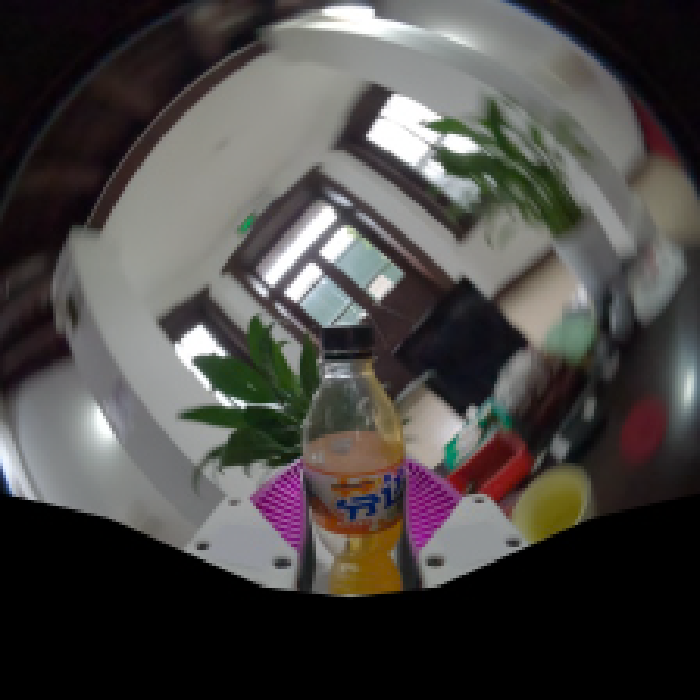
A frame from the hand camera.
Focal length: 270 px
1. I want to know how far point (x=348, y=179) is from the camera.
~3.12 metres
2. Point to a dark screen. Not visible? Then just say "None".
(x=470, y=345)
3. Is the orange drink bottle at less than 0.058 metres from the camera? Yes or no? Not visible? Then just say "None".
no
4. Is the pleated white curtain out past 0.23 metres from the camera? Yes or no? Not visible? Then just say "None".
None
